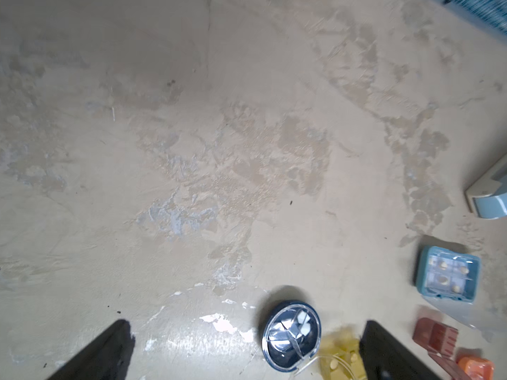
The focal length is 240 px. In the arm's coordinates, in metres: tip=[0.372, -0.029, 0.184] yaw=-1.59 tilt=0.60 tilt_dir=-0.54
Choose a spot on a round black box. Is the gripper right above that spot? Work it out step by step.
Round black box: at (291, 336)
Going straight down, the gripper lands at: (200, 258)
Offset right in the picture: about 0.100 m
Offset up in the picture: about -0.087 m
Picture right, in the arm's axes = (cos(yaw), sin(yaw)) = (cos(-1.59), sin(-1.59)) = (-0.019, -1.000)
Picture up, in the arm's axes = (-sin(yaw), cos(yaw)) = (1.000, -0.019)
Move = offset right * picture right + offset up * picture up = 0.100 * (-0.019, -1.000) + (-0.087) * (1.000, -0.019) = (-0.089, -0.098) m
Target = tip + move = (0.372, -0.029) + (-0.089, -0.098) = (0.283, -0.127) m
Length of the move = sqrt((-0.089)^2 + (-0.098)^2) = 0.132 m
Lined up (within 0.02 m)? 0.132 >= 0.02, so no
